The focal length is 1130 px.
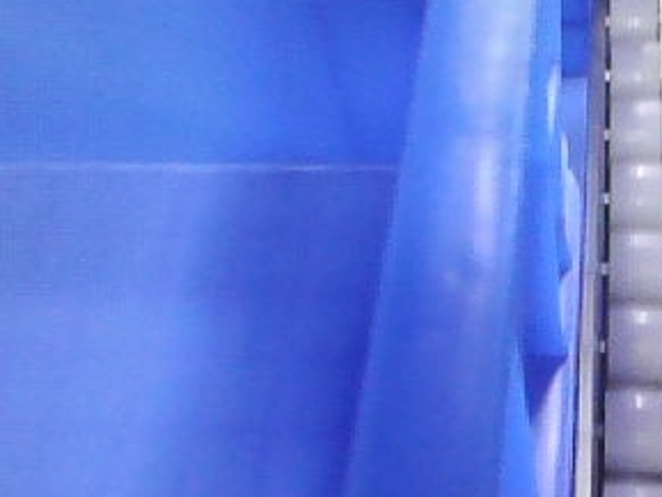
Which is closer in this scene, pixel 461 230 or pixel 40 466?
pixel 461 230

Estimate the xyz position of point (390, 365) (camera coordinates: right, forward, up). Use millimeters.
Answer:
(7, 129, -13)

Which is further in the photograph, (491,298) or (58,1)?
(58,1)

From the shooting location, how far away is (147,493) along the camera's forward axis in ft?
0.98

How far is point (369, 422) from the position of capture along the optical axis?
12.6cm

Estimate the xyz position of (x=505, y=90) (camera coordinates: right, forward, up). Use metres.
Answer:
(0.024, 0.154, 0.022)

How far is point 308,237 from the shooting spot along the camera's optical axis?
13.34 inches

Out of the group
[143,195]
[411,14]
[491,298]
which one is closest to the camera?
[491,298]

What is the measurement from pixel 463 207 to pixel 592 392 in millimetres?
236

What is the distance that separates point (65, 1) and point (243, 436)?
0.12 metres

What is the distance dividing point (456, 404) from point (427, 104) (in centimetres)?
4.7

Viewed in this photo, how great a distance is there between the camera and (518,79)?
0.16 meters

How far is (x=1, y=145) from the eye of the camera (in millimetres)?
366

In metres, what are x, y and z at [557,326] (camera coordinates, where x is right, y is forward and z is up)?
(0.068, 0.335, -0.023)

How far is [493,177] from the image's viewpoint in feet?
0.47

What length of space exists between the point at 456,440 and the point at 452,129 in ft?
0.15

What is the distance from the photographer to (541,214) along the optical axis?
0.24m

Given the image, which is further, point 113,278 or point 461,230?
point 113,278

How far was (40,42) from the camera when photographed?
0.32 meters

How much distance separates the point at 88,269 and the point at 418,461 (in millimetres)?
240

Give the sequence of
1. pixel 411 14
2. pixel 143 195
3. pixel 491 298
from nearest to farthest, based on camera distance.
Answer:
pixel 491 298, pixel 411 14, pixel 143 195

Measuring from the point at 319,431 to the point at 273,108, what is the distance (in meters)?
0.10

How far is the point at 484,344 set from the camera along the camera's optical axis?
0.424 feet
